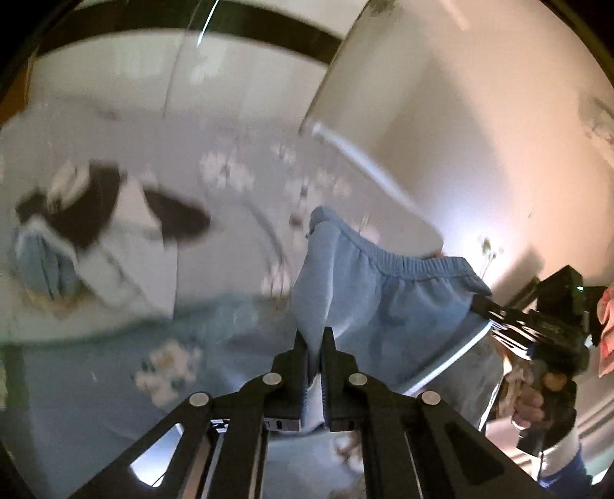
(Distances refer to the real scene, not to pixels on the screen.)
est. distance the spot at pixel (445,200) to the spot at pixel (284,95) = 157 centimetres
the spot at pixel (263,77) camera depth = 114 centimetres
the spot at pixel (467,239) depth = 168 centimetres
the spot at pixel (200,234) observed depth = 49 centimetres
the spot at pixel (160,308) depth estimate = 34 centimetres
